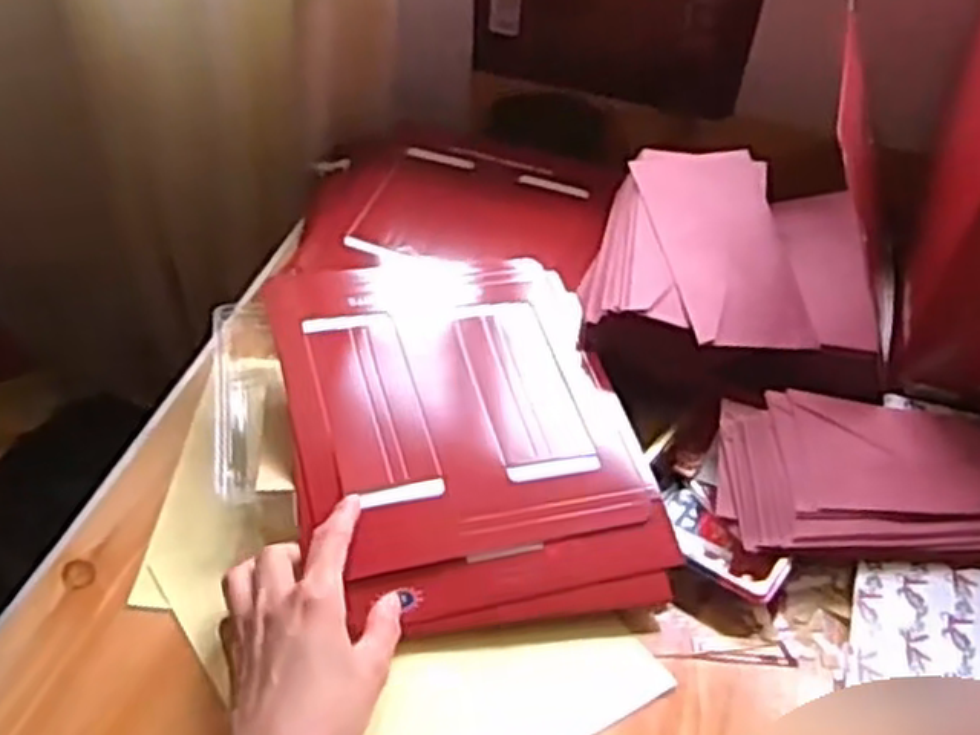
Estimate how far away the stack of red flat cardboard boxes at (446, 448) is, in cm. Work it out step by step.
Edge pixels: (295, 485), (658, 485)
Actual size ≈ 22.7 cm
Size in pixels = 658 - 295 = 363 px
Focal length ≈ 1020 px
Depth = focal length × actual size / size in pixels = 1020 × 22.7 / 363 = 63.8 cm
